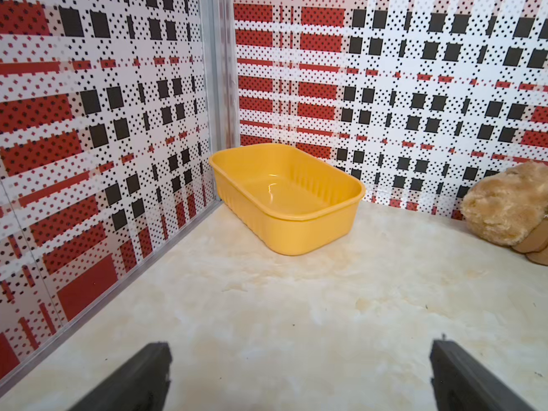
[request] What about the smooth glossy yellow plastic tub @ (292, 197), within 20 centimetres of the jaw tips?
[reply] no
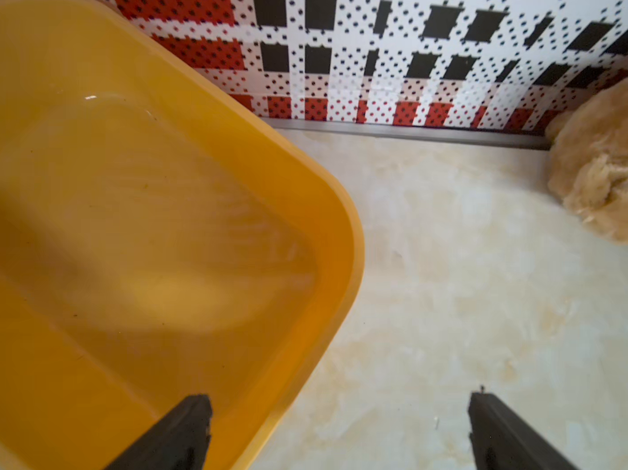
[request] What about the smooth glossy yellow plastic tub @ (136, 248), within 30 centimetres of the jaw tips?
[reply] yes
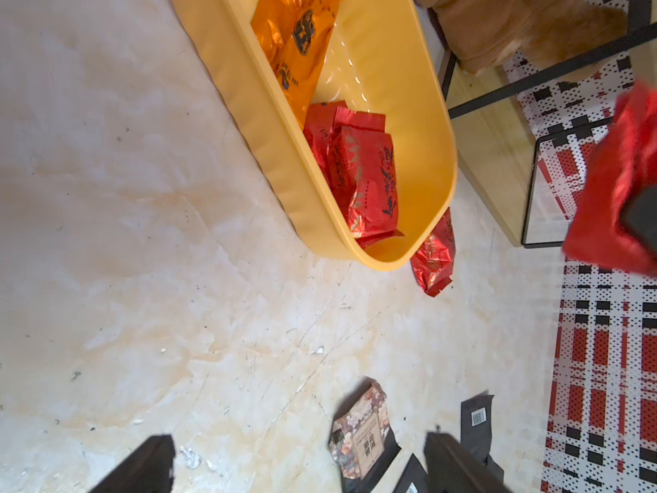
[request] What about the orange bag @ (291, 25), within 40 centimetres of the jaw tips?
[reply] yes
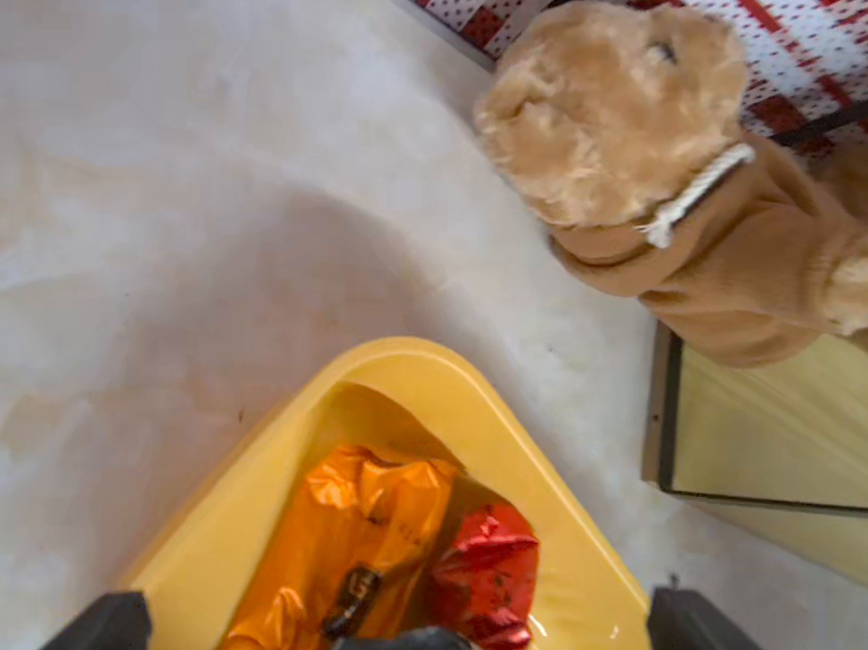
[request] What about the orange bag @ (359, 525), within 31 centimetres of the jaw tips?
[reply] yes
